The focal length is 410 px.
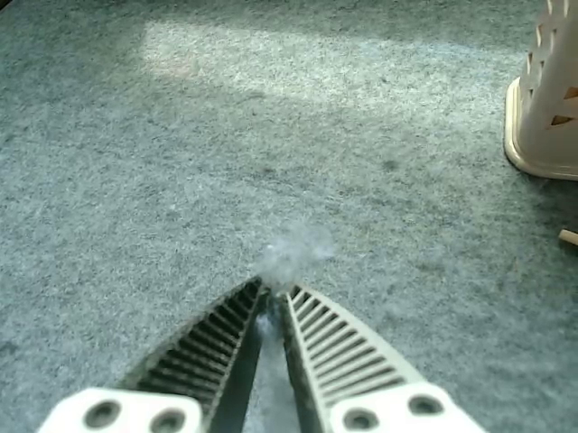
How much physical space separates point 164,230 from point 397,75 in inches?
6.77

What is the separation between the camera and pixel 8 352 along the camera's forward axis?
7.99 inches

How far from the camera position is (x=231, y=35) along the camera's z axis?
12.41 inches

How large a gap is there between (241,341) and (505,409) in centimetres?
11.5

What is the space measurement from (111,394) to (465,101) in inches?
9.18

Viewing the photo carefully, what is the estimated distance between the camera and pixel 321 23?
0.303 m

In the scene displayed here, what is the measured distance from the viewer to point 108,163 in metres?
0.263

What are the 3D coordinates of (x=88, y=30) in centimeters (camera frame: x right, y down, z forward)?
(-17.4, -16.3, 35.7)

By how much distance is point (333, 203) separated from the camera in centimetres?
21.6

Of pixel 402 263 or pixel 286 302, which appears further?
pixel 402 263

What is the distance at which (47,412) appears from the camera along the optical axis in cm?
18.3

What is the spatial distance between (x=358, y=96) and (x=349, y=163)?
5.4cm

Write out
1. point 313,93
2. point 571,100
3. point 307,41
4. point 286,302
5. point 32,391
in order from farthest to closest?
point 307,41, point 313,93, point 32,391, point 571,100, point 286,302

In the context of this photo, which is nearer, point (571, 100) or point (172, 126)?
point (571, 100)

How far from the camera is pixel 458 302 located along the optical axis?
0.583 ft

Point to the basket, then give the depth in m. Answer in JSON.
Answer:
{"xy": [543, 108], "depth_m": 0.179}

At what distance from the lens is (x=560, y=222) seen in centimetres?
18.9

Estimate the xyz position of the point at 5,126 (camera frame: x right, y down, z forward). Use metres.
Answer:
(-0.211, -0.067, 0.304)
